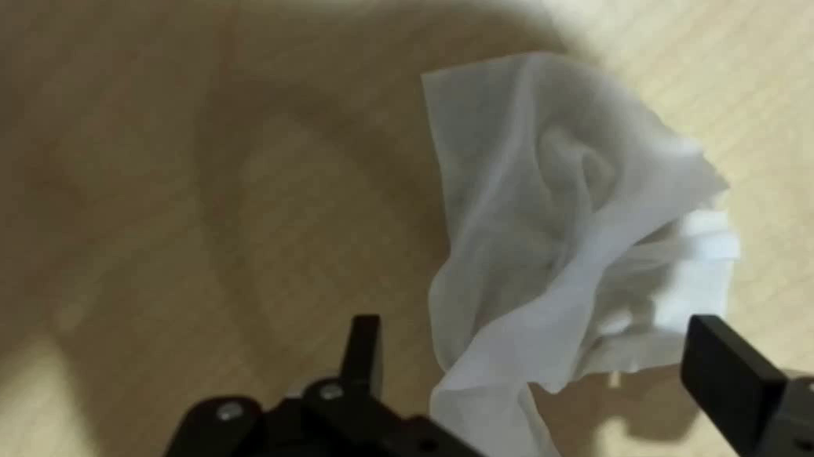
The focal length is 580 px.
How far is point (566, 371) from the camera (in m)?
0.194
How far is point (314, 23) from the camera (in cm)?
17.4
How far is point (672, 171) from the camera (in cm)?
16.8
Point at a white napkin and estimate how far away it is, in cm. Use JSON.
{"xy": [595, 249], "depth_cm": 17.3}
